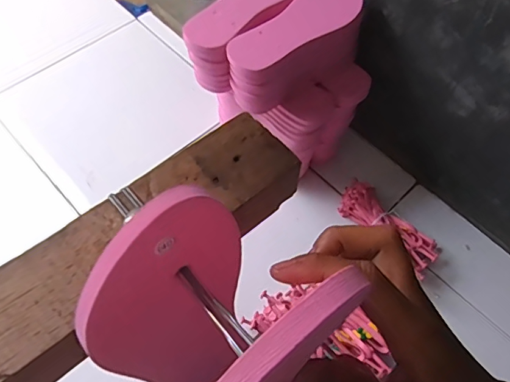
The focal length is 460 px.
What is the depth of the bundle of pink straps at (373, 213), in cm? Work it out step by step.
Opposite edges: (344, 190), (435, 261)
Actual size ≈ 21.4 cm
Apparent size = √((435 − 344)² + (261 − 190)²) = 115 px
Distance from the camera = focal length × actual size / apparent size = 460 × 21.4 / 115 = 85.6 cm
